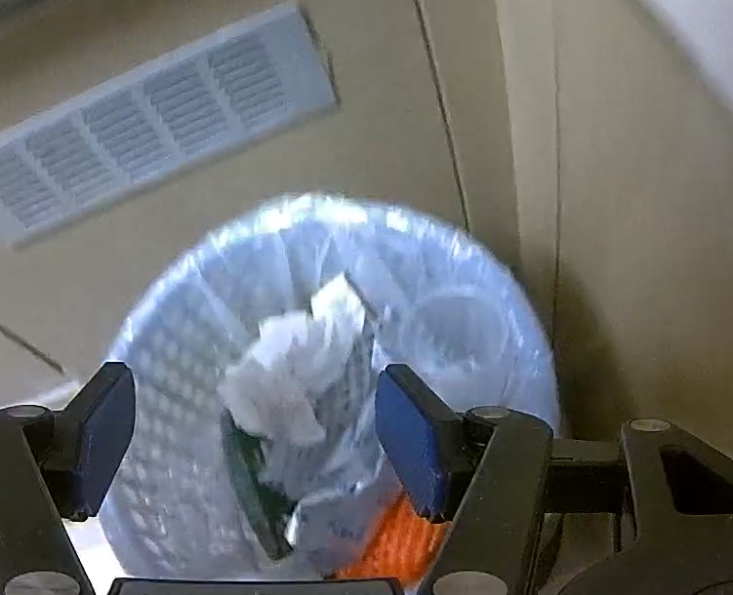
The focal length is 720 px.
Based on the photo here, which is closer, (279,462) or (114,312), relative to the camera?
(279,462)

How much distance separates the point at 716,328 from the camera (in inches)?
10.35

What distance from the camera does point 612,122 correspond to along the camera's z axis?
0.969 ft

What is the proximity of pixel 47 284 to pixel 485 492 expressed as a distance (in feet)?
1.496

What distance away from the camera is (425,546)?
1.205 feet

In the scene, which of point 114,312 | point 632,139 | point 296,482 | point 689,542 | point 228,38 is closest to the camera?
point 689,542

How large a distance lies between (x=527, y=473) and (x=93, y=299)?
0.472 metres

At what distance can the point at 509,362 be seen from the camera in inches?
14.56

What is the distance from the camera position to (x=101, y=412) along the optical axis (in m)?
0.111

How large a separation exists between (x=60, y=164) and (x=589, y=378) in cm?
39.7

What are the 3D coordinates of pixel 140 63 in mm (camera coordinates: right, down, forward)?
(-113, -118, 343)

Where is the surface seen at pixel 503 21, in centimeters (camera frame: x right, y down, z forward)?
(8.1, -15.3, 38.9)

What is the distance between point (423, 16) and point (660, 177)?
0.577ft

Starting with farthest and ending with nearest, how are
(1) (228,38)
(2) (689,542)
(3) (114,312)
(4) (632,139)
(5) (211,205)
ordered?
(3) (114,312) > (5) (211,205) > (1) (228,38) > (4) (632,139) > (2) (689,542)

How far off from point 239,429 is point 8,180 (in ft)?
0.644

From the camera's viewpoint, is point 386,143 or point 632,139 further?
point 386,143

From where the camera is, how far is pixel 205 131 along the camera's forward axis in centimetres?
39.9

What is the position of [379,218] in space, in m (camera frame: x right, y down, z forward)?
(0.007, -0.043, 0.400)

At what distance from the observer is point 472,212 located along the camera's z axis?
1.830 ft

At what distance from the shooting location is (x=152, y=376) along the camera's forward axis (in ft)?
1.377

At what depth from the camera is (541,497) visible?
0.263ft

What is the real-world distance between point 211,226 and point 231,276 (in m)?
0.062

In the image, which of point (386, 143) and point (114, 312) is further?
point (114, 312)
